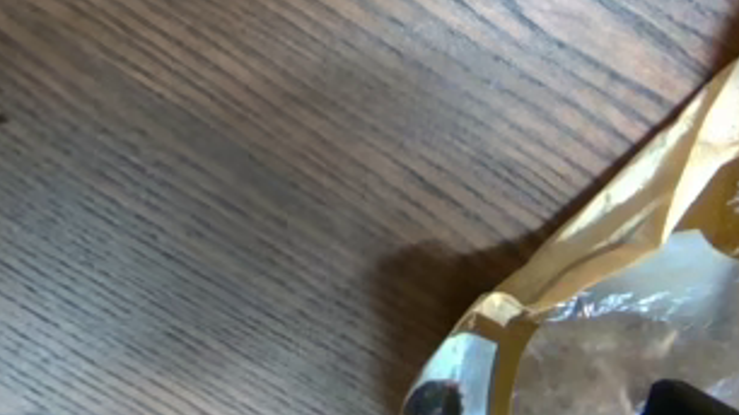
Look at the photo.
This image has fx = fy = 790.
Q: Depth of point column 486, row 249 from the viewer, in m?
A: It's about 0.200 m away.
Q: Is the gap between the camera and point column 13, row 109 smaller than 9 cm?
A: no
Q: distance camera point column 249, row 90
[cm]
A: Maybe 18.4 cm.
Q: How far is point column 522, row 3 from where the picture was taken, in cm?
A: Approximately 18.3 cm.
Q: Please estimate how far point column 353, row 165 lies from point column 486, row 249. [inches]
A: Straight line: 1.5 in.
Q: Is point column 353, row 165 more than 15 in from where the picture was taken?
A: no
